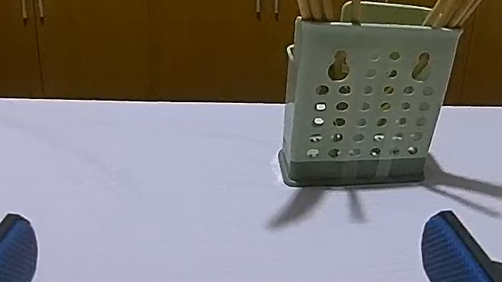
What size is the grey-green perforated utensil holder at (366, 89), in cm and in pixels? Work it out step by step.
Physical span: about 15.9 cm
Opposite edges: (362, 184), (377, 3)
Apparent span = sqrt((377 - 362)^2 + (184 - 3)^2) = 182 px
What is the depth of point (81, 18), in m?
1.475
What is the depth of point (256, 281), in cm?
29.2
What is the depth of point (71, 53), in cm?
151.6
